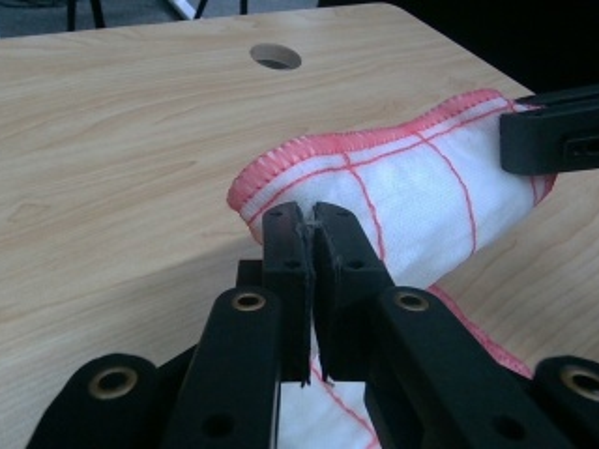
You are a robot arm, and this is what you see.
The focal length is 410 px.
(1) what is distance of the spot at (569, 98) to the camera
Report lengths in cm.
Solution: 15.3 cm
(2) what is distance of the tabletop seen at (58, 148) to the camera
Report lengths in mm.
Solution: 243 mm
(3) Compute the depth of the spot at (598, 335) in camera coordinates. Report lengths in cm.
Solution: 25.1 cm
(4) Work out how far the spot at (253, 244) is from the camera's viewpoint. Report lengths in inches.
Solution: 9.1 in
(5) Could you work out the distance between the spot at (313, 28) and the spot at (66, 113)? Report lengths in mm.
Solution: 283 mm
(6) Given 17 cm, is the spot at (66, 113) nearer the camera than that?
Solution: No
